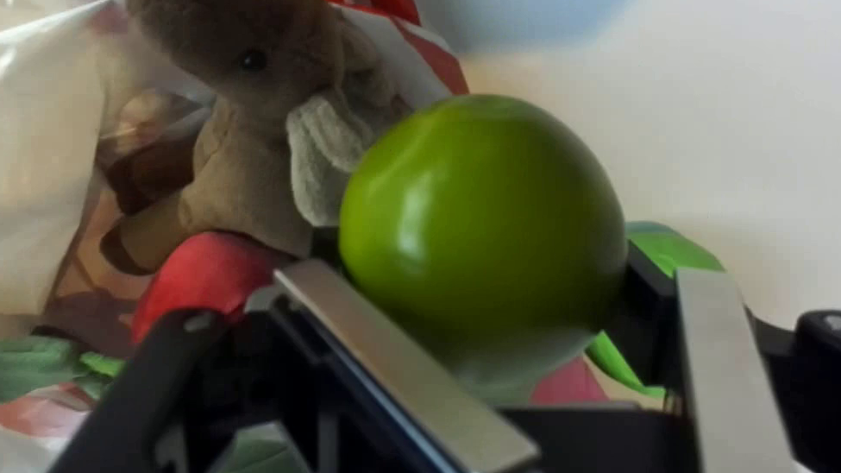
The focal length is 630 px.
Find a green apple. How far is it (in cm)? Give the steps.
Position in the image: (484, 246)
Edges: (382, 138), (600, 328)
Apparent size = √((600 - 382)² + (328 - 138)²) = 289 px
Real size ≈ 6.1 cm
Depth = focal length · real size / apparent size = 630 · 6.1 / 289 = 13.3 cm
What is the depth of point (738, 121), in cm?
31.5
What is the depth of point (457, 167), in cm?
12.6
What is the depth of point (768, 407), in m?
0.086
